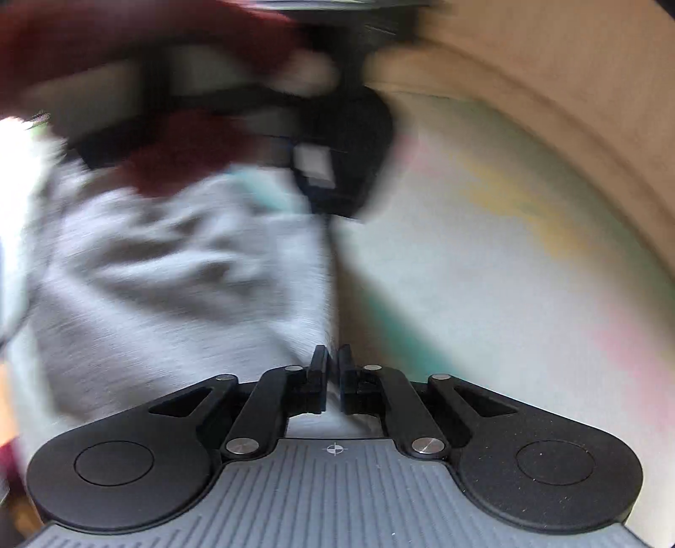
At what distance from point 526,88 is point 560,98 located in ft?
0.479

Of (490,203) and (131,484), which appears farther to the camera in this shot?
(490,203)

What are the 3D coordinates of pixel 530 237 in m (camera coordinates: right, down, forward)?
(0.261, -0.070, 0.359)

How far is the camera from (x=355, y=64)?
120 millimetres

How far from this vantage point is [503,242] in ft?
1.057

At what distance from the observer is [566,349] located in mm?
244

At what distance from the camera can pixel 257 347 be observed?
0.165m

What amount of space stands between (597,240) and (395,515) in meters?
0.715

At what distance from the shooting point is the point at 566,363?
233 mm

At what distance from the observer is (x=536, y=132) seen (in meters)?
0.954

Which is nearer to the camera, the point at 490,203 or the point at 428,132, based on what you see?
the point at 490,203

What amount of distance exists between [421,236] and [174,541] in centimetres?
28.0

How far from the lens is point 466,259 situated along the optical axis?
0.277 meters

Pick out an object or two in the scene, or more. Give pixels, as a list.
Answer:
- dark red sleeve (177, 160)
- pants (177, 270)

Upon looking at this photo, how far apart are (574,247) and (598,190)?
818mm

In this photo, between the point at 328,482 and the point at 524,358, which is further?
the point at 524,358

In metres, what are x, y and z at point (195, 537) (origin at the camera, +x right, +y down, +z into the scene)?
(-0.021, 0.038, 0.035)

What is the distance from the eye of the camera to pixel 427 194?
13.17 inches
